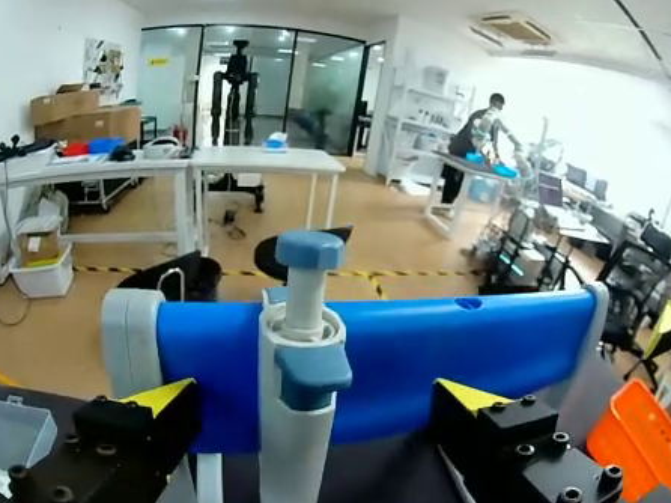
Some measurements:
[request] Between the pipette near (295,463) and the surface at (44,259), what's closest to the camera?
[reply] the pipette near (295,463)
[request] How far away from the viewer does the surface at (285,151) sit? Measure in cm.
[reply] about 180.3 centimetres
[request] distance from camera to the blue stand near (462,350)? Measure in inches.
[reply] about 5.3 inches
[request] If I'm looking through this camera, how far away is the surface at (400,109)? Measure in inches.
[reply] about 159.3 inches
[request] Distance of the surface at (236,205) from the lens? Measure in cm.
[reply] about 296.4 centimetres
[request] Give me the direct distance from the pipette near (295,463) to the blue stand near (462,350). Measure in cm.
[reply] about 9.0 centimetres
